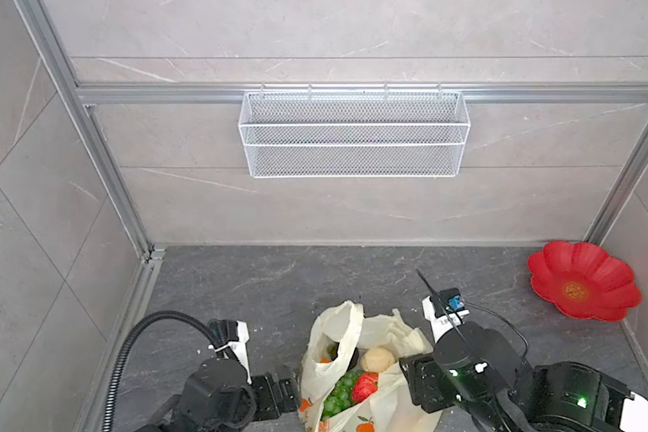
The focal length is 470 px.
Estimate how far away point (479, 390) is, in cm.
46.9
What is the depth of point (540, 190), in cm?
113.7
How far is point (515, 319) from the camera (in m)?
1.087
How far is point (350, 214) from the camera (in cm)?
118.7
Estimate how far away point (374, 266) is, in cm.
119.0
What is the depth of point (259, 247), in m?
1.226
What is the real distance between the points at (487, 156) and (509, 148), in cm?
5.0
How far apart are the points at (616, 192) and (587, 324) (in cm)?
32.6
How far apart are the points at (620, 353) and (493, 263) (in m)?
0.347
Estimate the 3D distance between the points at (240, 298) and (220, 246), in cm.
19.8
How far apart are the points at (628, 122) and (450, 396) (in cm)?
80.3
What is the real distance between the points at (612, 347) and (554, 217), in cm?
35.8
